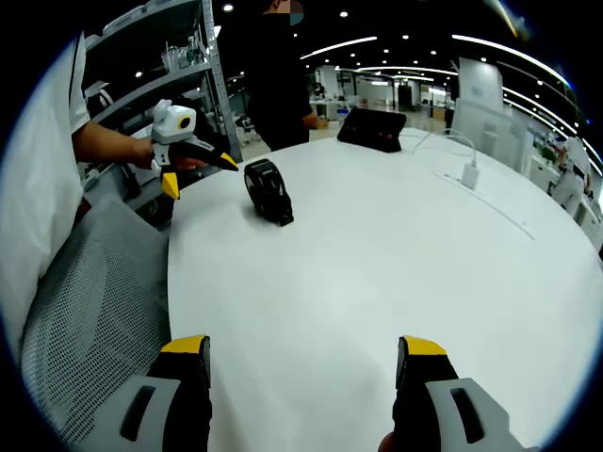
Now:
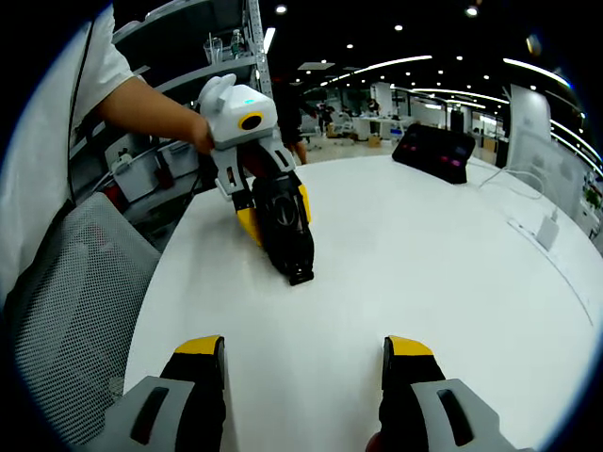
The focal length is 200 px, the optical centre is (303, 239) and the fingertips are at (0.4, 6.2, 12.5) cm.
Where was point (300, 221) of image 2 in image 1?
[284, 186]
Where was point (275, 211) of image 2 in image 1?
[266, 181]
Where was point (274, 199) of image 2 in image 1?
[264, 173]
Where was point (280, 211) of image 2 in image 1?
[269, 180]
